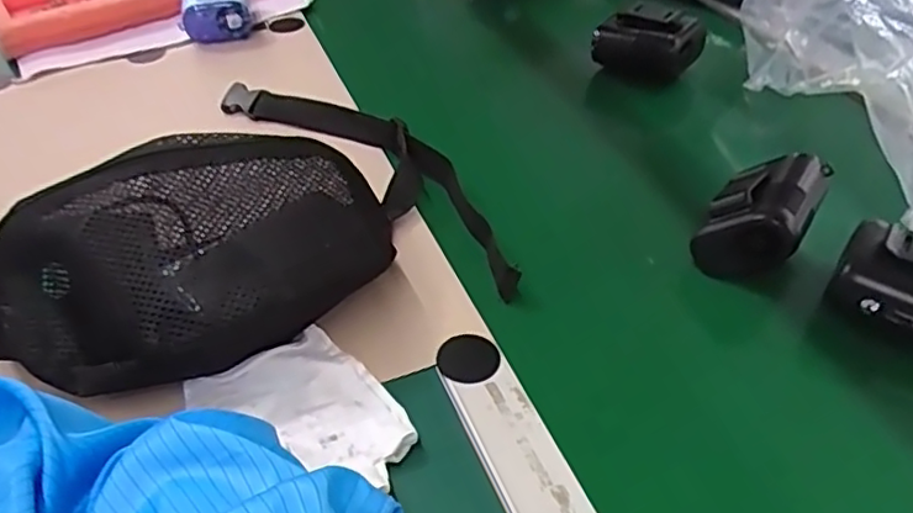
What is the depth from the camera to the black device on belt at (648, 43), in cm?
64.1
